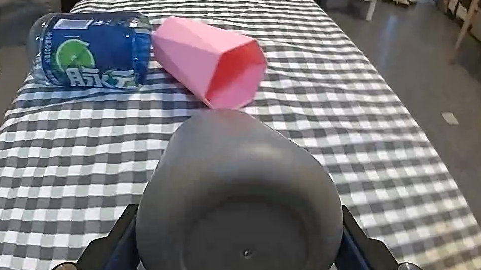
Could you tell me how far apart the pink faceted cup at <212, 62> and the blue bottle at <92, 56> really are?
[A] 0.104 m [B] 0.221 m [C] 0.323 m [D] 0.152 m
A

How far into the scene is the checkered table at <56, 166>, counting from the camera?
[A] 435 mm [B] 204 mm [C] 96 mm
B

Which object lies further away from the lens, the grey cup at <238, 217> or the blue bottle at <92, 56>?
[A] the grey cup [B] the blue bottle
B

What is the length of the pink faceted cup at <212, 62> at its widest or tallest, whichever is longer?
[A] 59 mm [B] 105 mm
B

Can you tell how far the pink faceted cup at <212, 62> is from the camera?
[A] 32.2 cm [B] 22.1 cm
B

